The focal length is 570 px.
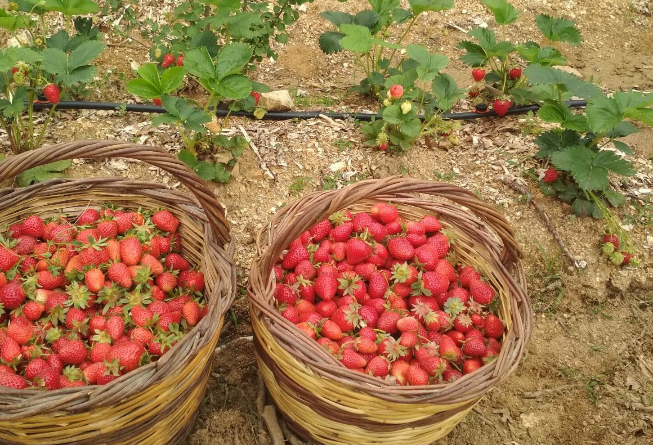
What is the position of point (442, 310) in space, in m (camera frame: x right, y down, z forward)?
(0.42, 0.32, 2.09)

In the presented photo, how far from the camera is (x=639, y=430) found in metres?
2.38

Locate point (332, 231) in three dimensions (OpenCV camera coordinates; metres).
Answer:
(0.02, 0.03, 2.17)

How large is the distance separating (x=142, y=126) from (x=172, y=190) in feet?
3.70

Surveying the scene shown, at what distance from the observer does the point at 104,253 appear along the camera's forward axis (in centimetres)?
196

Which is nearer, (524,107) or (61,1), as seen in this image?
(61,1)

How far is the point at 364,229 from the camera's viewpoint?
2150mm

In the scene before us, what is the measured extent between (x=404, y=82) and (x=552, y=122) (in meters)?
0.78

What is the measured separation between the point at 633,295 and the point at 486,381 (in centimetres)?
167

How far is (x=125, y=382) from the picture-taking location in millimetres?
1461

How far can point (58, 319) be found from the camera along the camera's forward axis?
1.84 m

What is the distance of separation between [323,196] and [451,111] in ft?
6.59

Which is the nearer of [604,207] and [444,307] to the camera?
[444,307]

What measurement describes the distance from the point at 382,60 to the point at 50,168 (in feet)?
6.38

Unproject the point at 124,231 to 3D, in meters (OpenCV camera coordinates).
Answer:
(-0.75, 0.03, 2.09)

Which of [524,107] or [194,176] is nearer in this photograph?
[194,176]

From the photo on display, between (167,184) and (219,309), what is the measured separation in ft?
4.74

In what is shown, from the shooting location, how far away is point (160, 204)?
7.08ft

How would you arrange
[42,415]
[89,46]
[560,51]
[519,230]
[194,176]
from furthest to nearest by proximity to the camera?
[560,51] → [519,230] → [89,46] → [194,176] → [42,415]

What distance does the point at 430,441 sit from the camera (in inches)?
78.2

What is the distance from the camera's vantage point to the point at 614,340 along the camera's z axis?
2718 millimetres

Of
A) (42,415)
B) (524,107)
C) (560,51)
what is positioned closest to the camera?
(42,415)

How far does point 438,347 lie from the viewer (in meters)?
1.90
